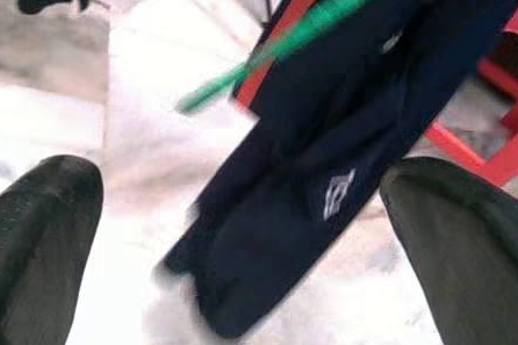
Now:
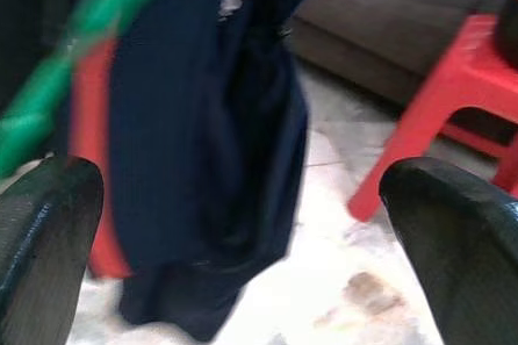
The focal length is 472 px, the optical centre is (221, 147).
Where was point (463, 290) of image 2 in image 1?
on the gripper
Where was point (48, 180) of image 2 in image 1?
on the gripper
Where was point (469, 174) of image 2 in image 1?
on the gripper
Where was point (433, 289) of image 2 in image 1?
on the gripper
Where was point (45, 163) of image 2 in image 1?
on the gripper
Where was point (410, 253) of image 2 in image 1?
on the gripper
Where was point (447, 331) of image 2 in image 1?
on the gripper
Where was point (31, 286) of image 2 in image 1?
on the gripper
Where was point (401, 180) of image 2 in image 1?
on the gripper
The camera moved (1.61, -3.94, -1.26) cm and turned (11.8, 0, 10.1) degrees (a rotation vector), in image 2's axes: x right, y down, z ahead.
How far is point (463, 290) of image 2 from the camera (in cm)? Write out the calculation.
Match in image 1: it moves with the camera, so can't triangulate
Estimated depth ≈ 7.4 cm
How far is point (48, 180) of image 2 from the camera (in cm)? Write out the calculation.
Match in image 1: it moves with the camera, so can't triangulate
Estimated depth ≈ 8.1 cm
